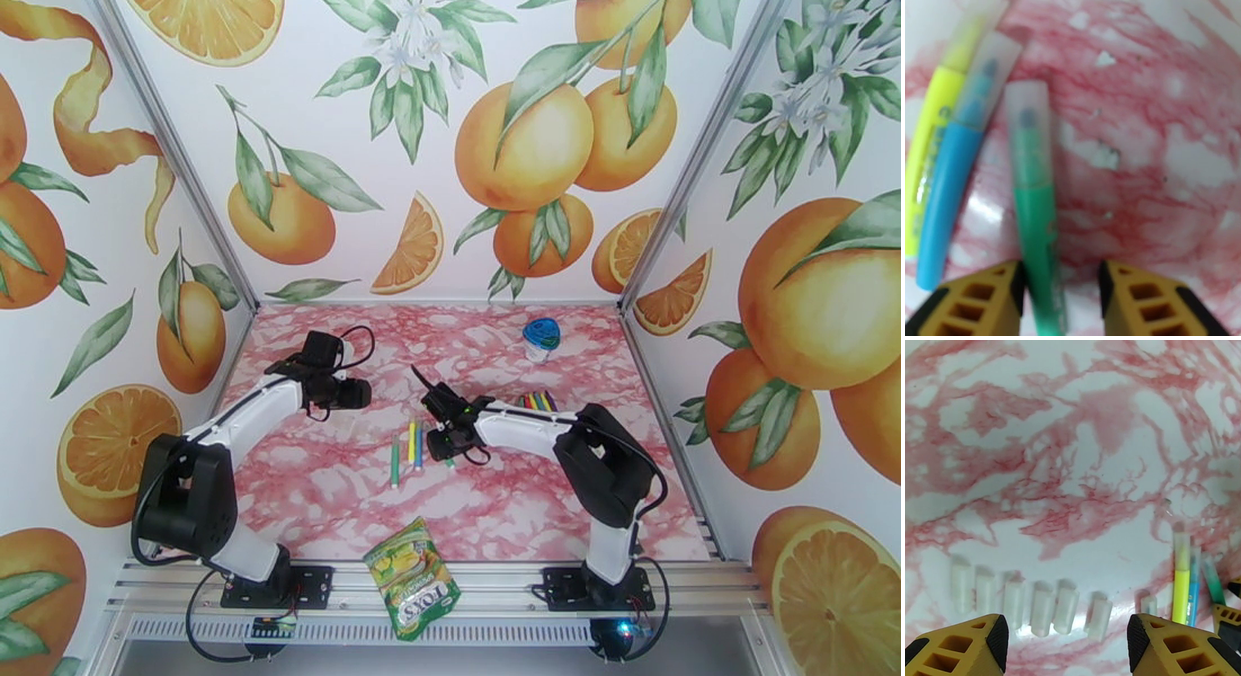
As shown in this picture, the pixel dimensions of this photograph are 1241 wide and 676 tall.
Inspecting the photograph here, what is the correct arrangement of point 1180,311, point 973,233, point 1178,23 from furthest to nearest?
1. point 973,233
2. point 1178,23
3. point 1180,311

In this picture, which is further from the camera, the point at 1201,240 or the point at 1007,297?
the point at 1201,240

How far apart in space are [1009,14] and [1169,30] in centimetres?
6.7

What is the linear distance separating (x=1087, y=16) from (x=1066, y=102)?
0.037 m

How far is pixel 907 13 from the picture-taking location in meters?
0.076

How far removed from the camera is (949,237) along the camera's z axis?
0.296 feet

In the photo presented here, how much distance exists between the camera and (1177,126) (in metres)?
0.082

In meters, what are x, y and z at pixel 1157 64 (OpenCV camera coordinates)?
(0.033, -0.040, 0.078)

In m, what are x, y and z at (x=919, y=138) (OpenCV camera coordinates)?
(-0.061, -0.011, 0.075)

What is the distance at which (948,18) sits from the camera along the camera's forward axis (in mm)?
77

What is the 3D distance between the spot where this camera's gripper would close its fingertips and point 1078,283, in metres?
0.011

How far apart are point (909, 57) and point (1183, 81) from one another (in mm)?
127

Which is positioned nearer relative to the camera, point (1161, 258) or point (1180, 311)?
point (1180, 311)

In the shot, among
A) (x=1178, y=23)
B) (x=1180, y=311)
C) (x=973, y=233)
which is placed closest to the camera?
(x=1180, y=311)

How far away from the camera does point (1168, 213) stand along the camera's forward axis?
89 mm

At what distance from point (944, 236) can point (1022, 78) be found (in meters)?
0.074

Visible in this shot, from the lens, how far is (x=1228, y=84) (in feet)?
0.254

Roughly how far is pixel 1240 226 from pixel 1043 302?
101 millimetres

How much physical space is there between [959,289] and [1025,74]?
0.082m

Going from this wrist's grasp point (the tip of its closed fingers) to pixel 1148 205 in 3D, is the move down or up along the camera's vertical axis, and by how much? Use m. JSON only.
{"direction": "up", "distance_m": 0.030}

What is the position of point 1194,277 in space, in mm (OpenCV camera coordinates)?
(63, 57, 95)

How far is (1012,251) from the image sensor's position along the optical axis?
0.096m

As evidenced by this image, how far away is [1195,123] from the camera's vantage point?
0.082 metres

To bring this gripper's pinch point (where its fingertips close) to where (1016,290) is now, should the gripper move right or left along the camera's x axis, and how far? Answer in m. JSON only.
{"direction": "left", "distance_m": 0.020}

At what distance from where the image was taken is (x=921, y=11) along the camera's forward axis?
7.6cm

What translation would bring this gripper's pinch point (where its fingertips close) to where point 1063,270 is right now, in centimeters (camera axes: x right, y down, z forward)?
(-0.3, 0.1, 0.5)
